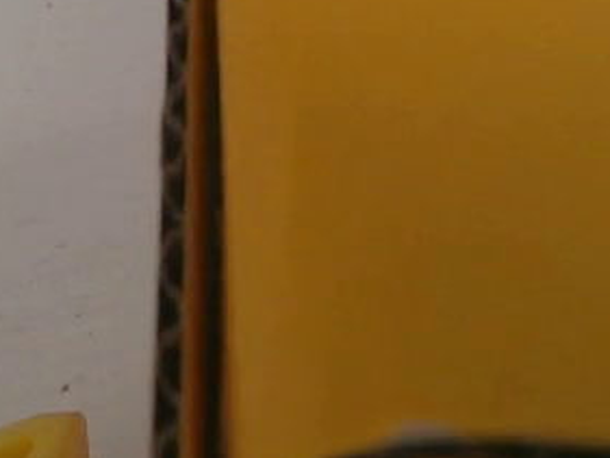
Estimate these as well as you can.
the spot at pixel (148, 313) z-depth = 14 cm
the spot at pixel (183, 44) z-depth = 15 cm
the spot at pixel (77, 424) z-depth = 9 cm
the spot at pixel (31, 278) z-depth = 13 cm
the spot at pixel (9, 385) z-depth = 13 cm
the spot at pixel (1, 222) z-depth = 14 cm
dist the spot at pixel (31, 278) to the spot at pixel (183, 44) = 5 cm
